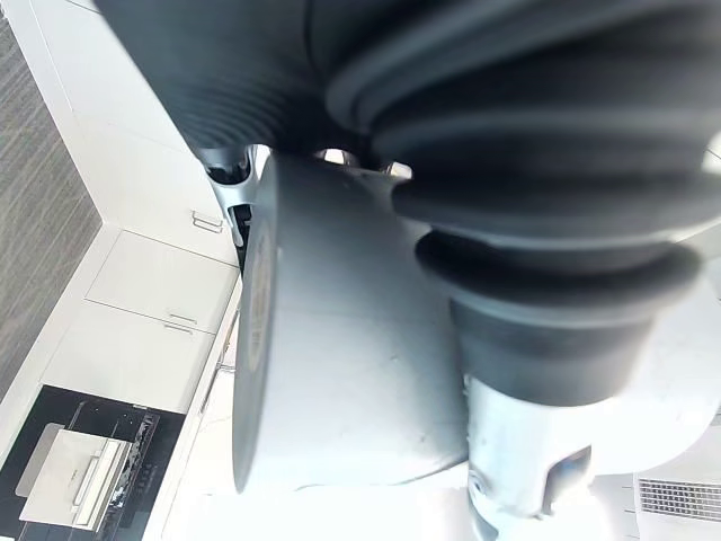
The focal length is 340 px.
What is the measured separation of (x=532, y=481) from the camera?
0.069m

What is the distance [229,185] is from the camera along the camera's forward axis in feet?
0.358

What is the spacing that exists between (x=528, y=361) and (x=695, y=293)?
0.065 meters

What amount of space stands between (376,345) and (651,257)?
5.1 centimetres

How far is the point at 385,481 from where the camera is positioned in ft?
0.260

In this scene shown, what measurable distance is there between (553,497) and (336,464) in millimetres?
46

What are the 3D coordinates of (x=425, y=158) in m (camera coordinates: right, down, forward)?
(0.009, -0.021, 0.058)

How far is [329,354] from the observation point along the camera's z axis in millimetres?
71

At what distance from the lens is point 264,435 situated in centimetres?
6.6

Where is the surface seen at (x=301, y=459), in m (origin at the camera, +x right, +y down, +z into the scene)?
(-0.014, 0.036, 0.069)

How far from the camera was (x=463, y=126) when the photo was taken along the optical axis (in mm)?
50

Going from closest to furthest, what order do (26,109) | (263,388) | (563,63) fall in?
(563,63) → (263,388) → (26,109)

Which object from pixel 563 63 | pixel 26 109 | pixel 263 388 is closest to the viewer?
pixel 563 63

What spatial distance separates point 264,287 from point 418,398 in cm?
4.3

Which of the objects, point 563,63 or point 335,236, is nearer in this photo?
point 563,63

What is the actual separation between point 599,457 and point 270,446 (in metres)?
0.084

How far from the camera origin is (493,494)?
72 millimetres

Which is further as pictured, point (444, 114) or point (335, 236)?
point (335, 236)

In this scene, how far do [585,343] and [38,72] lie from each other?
1.580 m

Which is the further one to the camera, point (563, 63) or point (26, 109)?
point (26, 109)

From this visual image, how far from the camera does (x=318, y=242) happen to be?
0.074 meters

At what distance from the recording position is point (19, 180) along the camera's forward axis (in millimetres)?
1112

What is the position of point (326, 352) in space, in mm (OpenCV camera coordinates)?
(-9, 15, 71)
